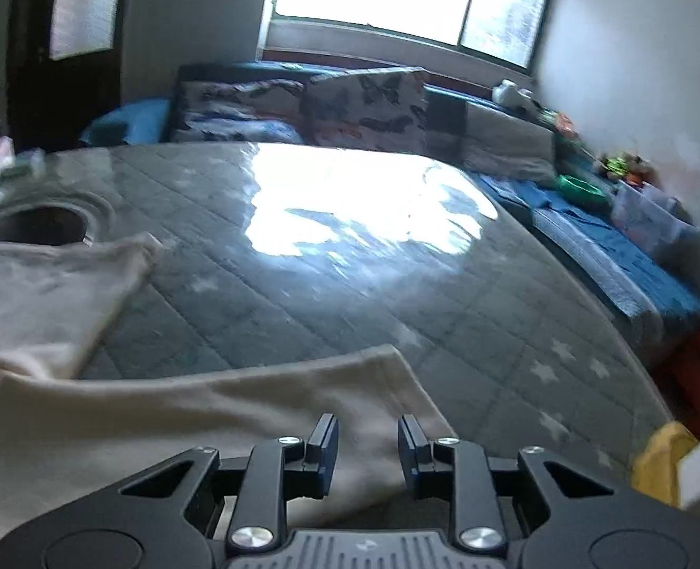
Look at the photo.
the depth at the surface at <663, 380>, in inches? about 48.7 in
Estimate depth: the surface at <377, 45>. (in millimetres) about 2353 mm
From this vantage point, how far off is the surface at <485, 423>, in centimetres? about 20.4 cm
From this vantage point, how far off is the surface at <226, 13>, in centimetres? about 164.5 cm
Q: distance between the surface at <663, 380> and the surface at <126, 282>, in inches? about 72.5 in
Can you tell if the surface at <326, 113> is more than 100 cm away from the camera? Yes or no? yes
